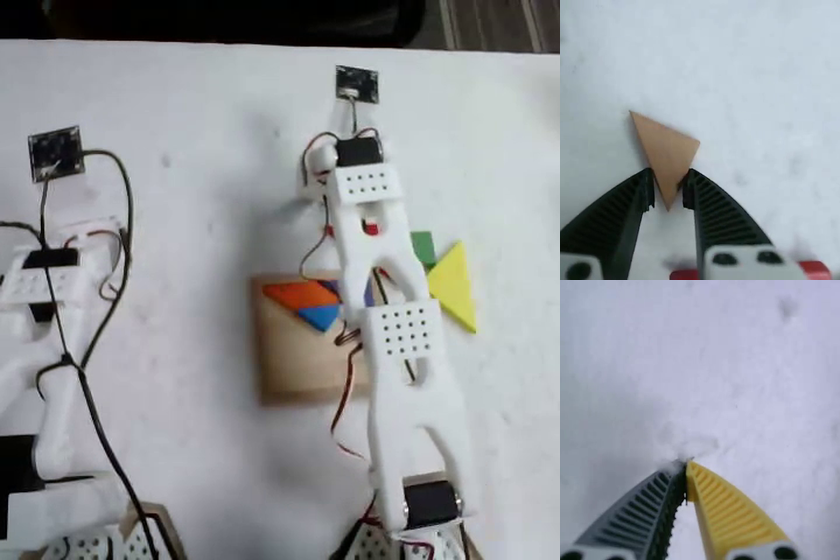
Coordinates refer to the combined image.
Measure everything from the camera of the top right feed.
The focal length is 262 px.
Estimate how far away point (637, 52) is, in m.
0.12
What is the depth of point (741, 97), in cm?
11.9
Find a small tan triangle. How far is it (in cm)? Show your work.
Location: (666, 149)
Edges: (648, 161), (699, 141)
Size in the image = √((699 - 648)² + (161 - 141)²) = 55 px
True size ≈ 2.5 cm
Distance from the camera = focal length · true size / size in the image = 262 · 2.5 / 55 = 11.9 cm
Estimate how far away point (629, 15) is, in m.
0.12
